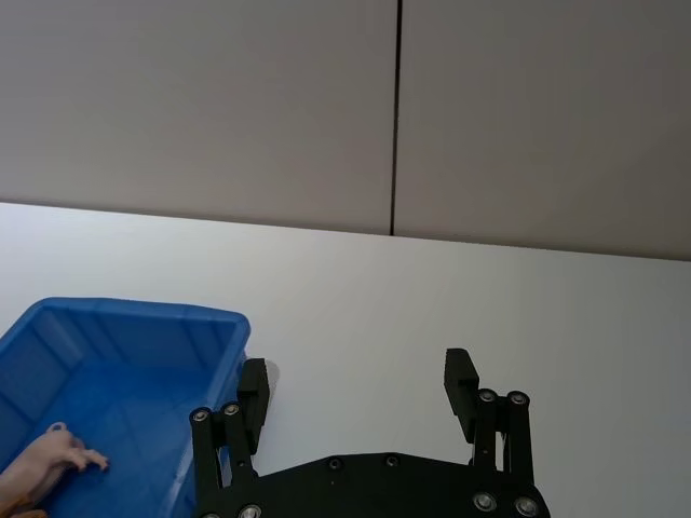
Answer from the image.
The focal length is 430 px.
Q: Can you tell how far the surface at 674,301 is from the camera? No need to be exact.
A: About 39 centimeters.
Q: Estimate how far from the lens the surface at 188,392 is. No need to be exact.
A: About 34 centimeters.
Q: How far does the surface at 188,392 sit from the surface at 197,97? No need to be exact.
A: About 29 centimeters.
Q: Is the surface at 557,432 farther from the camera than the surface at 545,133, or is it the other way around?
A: The surface at 545,133.
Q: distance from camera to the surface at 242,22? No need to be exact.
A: About 37 centimeters.
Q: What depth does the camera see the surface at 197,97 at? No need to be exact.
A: About 43 centimeters.
